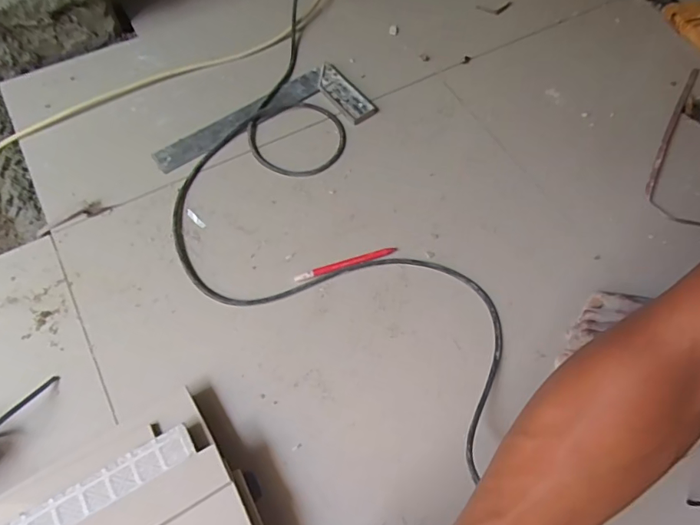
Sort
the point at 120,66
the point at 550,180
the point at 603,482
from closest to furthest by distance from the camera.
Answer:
the point at 603,482 < the point at 550,180 < the point at 120,66

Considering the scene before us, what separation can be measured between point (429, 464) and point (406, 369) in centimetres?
10.1

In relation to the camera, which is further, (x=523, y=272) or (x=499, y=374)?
(x=523, y=272)

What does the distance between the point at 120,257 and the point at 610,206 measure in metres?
0.644

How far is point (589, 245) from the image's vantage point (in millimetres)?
607

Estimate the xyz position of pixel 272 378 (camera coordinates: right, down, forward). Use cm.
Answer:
(-8.7, 12.9, 52.2)

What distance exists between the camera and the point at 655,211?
62.9 cm

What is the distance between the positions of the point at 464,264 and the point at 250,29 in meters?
0.649

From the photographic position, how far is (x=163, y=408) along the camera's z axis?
19.24 inches

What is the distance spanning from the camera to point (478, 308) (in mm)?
563

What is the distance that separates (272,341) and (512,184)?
0.386 m

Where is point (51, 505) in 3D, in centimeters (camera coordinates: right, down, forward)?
(-27.2, 22.1, 42.4)

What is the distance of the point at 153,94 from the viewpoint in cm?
68.4

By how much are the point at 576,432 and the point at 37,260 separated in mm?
603

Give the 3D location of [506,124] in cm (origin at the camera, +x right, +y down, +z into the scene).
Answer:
(22.8, -20.1, 68.2)

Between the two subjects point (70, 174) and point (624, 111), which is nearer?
point (70, 174)

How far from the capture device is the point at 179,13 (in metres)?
0.912

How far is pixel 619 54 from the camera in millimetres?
776

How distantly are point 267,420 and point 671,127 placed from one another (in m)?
0.706

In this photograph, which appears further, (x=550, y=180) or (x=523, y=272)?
(x=550, y=180)

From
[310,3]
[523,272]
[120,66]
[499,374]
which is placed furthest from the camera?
[310,3]

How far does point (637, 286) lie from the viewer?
0.582 m

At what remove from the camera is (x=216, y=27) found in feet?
2.977
